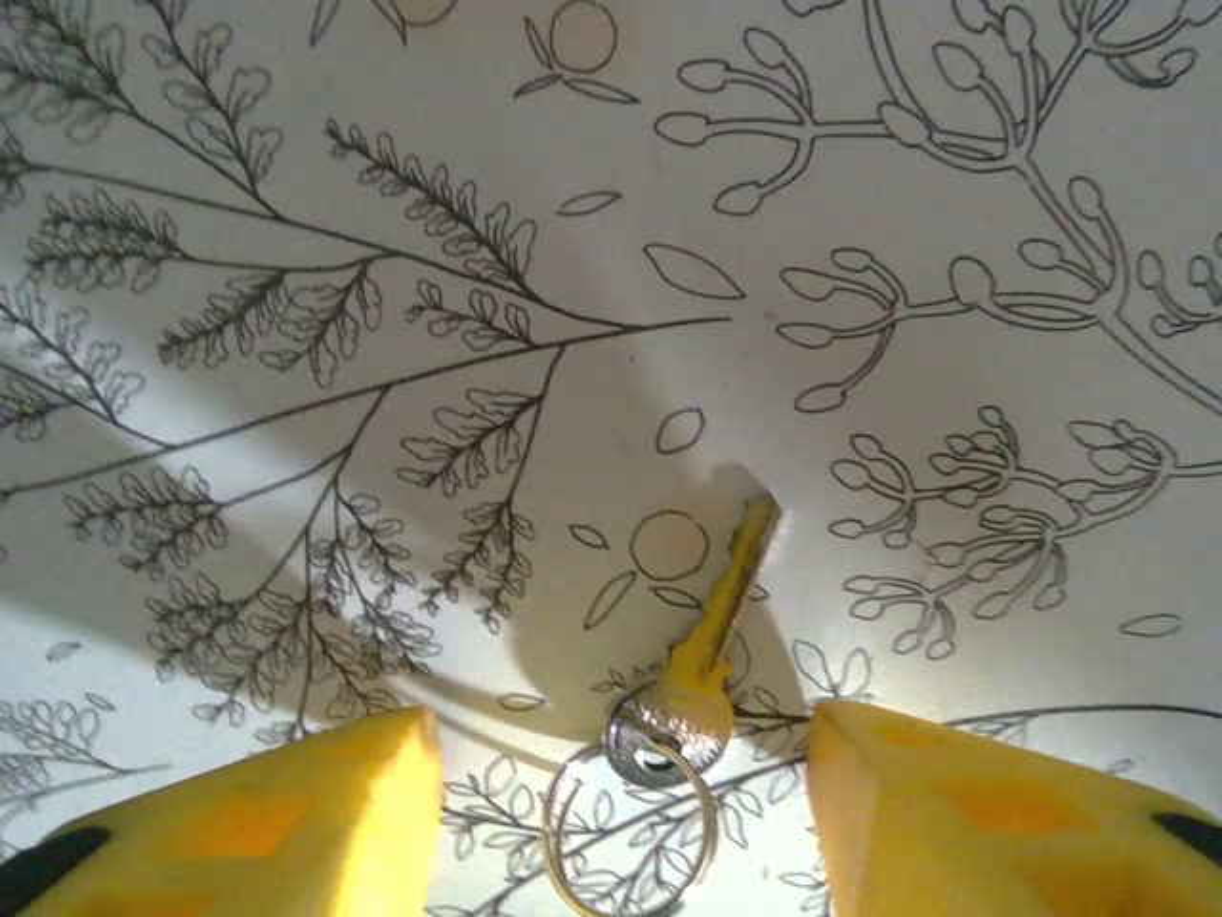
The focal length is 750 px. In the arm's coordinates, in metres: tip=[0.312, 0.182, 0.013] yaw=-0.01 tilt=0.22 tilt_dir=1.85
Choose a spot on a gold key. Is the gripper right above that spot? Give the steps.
Gold key: pixel (724, 608)
Where the gripper would land: (626, 737)
Error right in the picture ≈ 0.012 m
Error up in the picture ≈ 0.018 m
Picture right, in the arm's axes = (cos(yaw), sin(yaw)) = (cos(-0.01), sin(-0.01)) = (1.000, -0.010)
Picture up, in the arm's axes = (-sin(yaw), cos(yaw)) = (0.010, 1.000)
Move = error right * picture right + error up * picture up = 0.012 * (1.000, -0.010) + 0.018 * (0.010, 1.000) = (0.012, 0.018) m
Goal = tip + move = (0.312, 0.182) + (0.012, 0.018) = (0.324, 0.200) m
Length of the move = sqrt(0.012^2 + 0.018^2) = 0.022 m
Lined up (within 0.02 m)? 0.022 >= 0.02, so no
